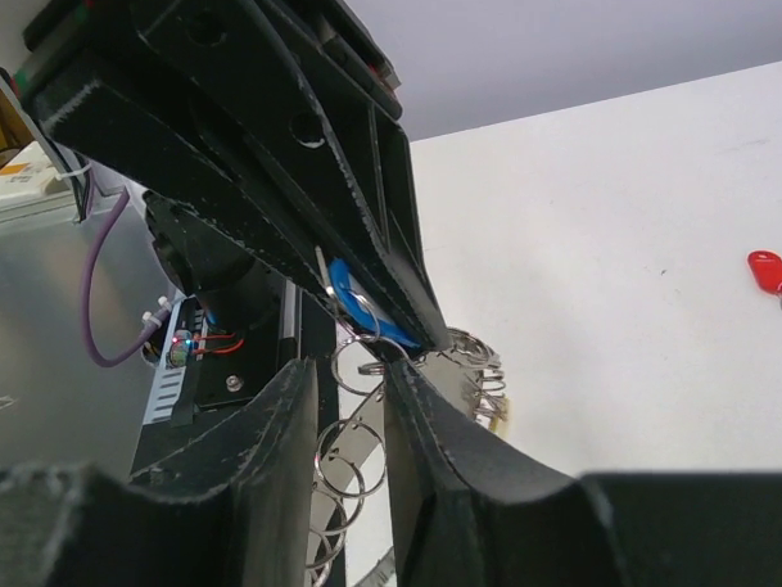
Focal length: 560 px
Distance from the fingertips to the red key: 0.423 m.
